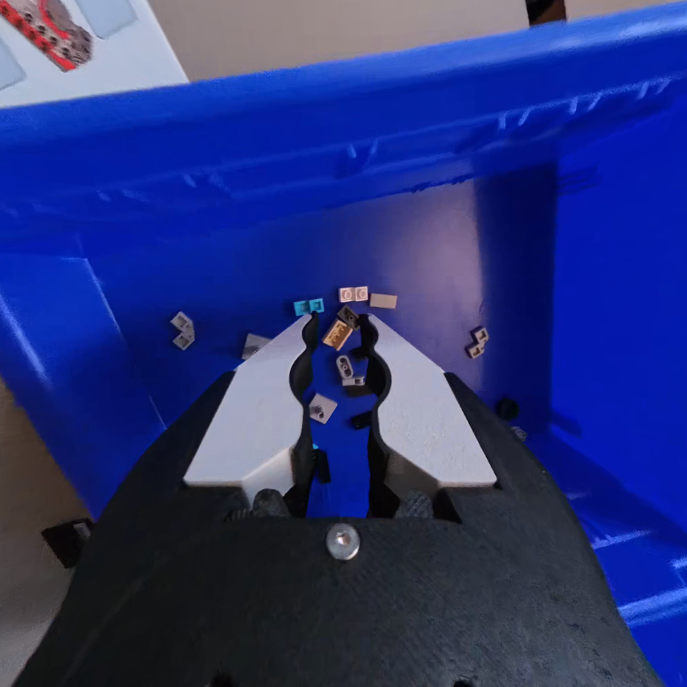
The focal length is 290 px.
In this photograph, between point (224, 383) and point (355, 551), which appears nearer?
point (355, 551)

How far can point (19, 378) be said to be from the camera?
0.370 ft

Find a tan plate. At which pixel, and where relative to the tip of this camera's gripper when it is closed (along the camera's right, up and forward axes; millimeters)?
(337,334), offset (-2, -10, 16)

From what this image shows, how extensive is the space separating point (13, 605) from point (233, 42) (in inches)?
15.13

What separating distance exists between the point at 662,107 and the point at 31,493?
0.38 m

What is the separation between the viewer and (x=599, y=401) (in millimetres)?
175

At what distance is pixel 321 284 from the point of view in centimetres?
16.7

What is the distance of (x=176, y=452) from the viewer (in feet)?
0.23

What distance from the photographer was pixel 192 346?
0.17 metres

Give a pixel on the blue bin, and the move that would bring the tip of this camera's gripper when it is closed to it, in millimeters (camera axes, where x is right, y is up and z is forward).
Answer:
(260, 156), offset (-21, 35, -76)

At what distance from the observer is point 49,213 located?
83 mm

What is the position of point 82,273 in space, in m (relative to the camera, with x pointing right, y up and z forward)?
(-0.129, 0.034, 0.142)

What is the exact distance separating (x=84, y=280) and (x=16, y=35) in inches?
4.00

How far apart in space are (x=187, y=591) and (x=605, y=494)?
0.22m

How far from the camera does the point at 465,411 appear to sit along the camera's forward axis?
0.08 m

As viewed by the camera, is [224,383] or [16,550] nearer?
[224,383]

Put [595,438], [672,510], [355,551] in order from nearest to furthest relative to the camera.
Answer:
1. [355,551]
2. [672,510]
3. [595,438]

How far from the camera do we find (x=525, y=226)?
173 millimetres

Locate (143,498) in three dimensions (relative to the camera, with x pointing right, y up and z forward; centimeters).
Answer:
(-4.1, -3.2, 6.0)
